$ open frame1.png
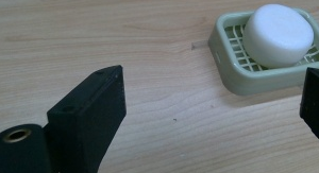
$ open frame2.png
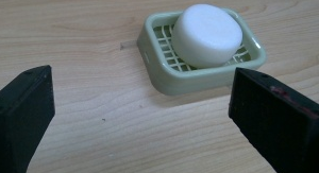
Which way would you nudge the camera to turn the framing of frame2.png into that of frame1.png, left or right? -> left
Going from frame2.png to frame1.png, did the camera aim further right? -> no
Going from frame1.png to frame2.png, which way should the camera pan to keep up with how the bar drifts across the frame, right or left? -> left
